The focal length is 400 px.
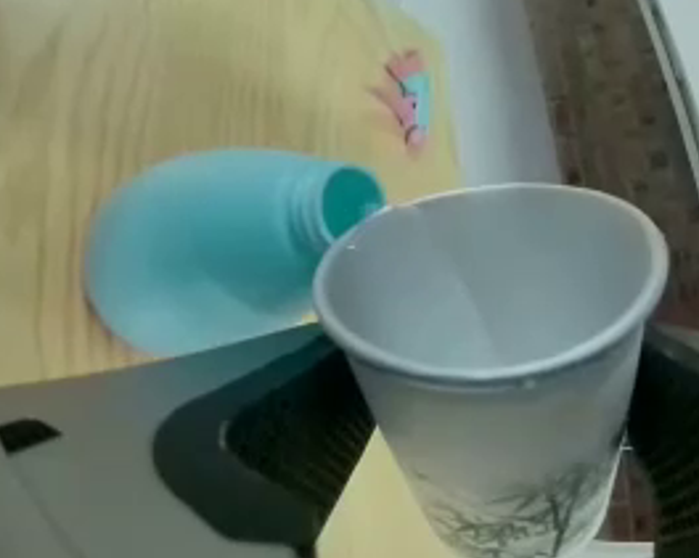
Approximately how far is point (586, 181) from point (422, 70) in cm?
75.7

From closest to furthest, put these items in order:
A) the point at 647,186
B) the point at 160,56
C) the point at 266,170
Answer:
the point at 266,170 → the point at 160,56 → the point at 647,186

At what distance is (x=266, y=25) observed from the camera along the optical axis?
0.247 m

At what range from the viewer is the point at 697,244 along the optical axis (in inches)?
26.89

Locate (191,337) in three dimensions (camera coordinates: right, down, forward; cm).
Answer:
(-5.4, 2.1, 14.9)

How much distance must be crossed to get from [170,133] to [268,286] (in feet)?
0.461

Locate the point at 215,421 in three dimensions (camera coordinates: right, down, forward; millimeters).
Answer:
(-22, 23, 70)

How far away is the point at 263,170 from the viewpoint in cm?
11.6

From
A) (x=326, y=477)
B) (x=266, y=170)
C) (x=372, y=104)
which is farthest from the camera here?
(x=372, y=104)

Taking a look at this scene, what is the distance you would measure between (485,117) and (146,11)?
0.655 meters

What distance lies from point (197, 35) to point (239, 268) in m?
0.179

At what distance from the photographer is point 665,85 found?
0.698m

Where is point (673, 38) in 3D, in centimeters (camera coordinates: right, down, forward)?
(28.8, -20.6, 23.6)

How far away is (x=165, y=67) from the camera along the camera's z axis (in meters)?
0.207

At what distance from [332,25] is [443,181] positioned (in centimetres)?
17.8

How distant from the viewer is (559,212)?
86 mm

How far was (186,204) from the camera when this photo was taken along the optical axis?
125mm

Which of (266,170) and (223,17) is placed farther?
(223,17)

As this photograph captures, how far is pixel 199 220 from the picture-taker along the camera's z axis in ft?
0.398

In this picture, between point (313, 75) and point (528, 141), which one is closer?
point (313, 75)

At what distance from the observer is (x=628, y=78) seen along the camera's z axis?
0.770 meters

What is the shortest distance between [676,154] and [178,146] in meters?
0.992
